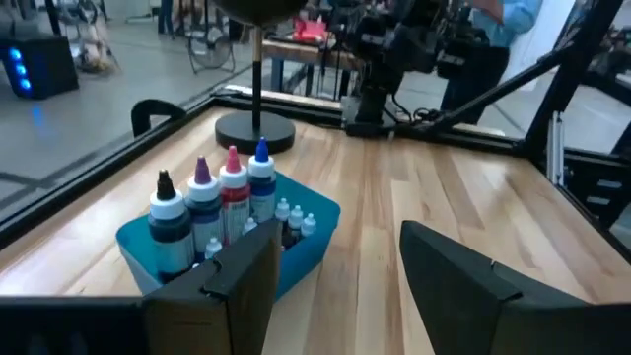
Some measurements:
Q1. If the gripper moves 9 cm in the direction it points, is it still short of the food coloring bottles at pixel (x=226, y=201), or not? Reply YES or NO.
A1. YES

Q2. The food coloring bottles at pixel (x=226, y=201) is on the left or the right of the end effector? Tell me briefly.
A2. Left, I think.

